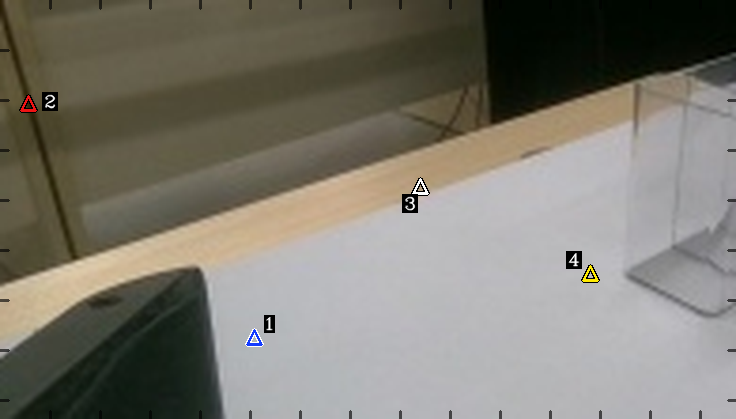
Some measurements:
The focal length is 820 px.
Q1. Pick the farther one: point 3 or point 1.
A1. point 3

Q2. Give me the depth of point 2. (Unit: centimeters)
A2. 145.7

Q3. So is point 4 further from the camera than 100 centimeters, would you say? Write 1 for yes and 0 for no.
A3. 0

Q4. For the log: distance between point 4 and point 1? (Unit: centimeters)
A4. 16.7

